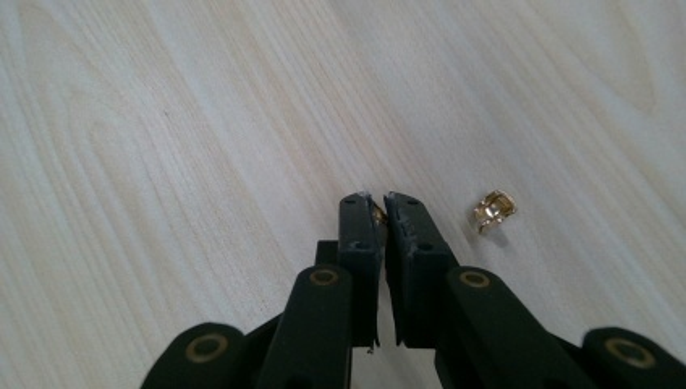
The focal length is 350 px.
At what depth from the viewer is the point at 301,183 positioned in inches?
4.74

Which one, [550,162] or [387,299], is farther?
[550,162]

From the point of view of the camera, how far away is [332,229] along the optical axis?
0.12 m

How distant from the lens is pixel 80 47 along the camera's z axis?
0.12 meters

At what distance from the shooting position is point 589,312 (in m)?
0.12

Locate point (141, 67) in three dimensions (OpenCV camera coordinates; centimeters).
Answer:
(-7.1, -4.5, 12.3)

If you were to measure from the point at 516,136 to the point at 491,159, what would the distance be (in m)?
0.01

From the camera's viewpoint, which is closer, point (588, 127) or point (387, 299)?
point (387, 299)

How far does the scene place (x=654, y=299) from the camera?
0.12 m

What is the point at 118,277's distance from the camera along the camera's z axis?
119 mm

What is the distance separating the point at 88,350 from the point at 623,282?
182mm

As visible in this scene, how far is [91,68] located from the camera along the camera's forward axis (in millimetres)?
124

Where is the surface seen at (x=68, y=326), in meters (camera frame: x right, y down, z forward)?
(-0.093, 0.045, 0.119)

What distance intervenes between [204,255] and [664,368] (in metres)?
0.12

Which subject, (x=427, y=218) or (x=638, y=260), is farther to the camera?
(x=638, y=260)

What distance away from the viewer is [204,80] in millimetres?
123

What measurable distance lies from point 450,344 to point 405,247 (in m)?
0.02
